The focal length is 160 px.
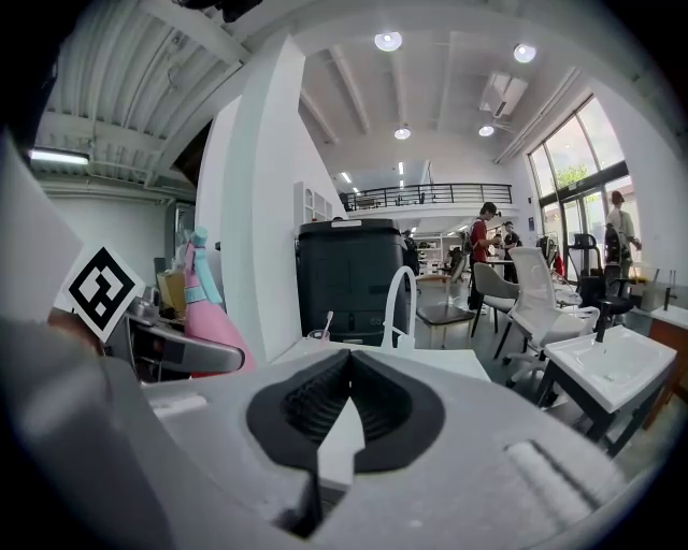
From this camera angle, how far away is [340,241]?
74.3 centimetres

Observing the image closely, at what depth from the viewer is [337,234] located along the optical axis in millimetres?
731

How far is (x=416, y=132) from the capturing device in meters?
4.689

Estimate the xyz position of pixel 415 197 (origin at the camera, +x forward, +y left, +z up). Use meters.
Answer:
(5.661, -2.612, 2.895)

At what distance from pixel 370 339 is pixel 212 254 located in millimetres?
1302

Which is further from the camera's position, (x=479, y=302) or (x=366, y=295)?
(x=479, y=302)

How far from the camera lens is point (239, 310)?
0.548m

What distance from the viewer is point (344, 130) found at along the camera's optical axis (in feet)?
17.061

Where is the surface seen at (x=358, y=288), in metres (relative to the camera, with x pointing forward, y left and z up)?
(0.760, -0.052, -0.077)

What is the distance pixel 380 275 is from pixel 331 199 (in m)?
2.869

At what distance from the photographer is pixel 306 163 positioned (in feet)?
7.668

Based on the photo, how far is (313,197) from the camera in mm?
2238

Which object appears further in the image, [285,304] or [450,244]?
[450,244]

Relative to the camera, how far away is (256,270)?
1.703ft

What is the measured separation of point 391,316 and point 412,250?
374.4 centimetres

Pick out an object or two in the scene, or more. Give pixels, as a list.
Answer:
- spray bottle (212, 323)

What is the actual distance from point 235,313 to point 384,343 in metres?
0.567

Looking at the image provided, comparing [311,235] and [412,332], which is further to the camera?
[311,235]
